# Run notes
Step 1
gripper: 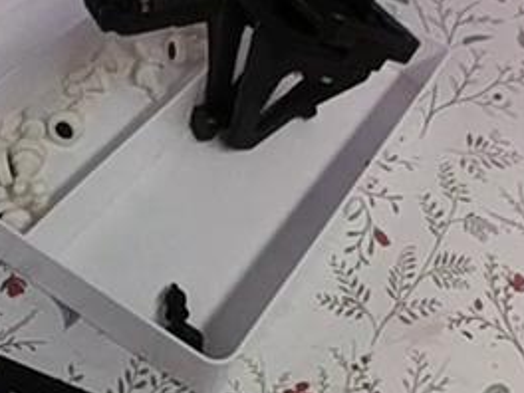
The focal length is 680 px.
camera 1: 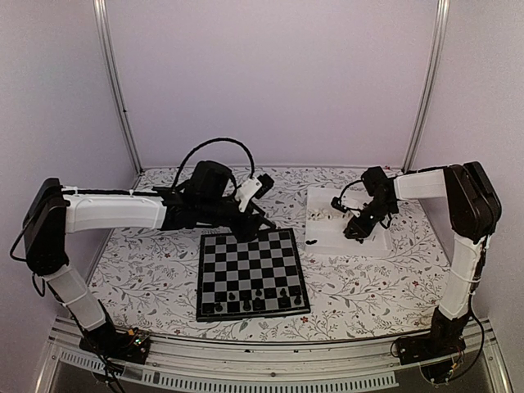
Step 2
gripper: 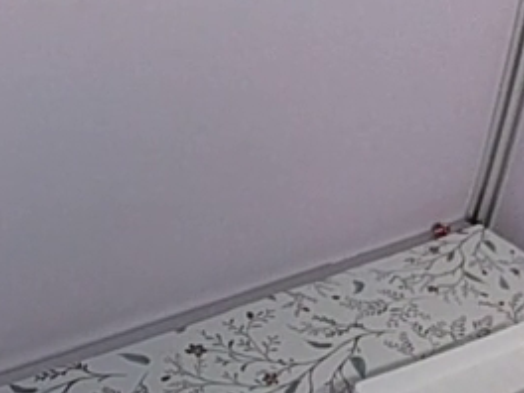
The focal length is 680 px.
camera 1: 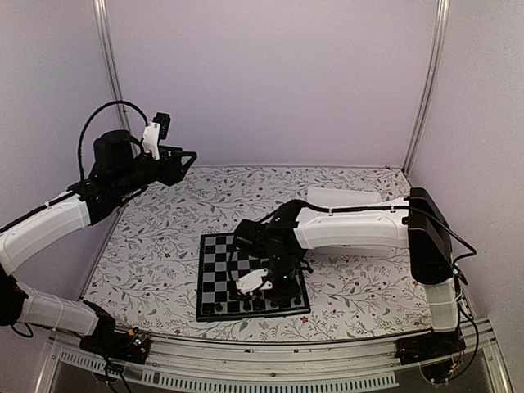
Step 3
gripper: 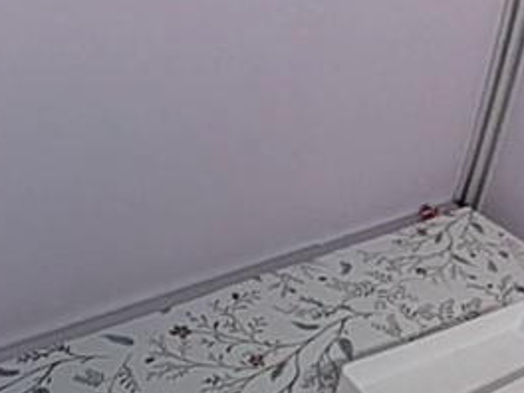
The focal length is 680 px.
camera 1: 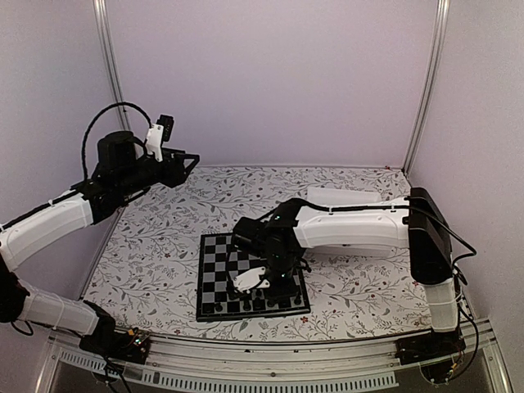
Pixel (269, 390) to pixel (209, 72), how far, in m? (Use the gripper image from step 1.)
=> 0.159
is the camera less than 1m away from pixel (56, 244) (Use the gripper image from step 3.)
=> yes
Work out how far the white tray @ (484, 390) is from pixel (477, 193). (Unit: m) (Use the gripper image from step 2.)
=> 0.413
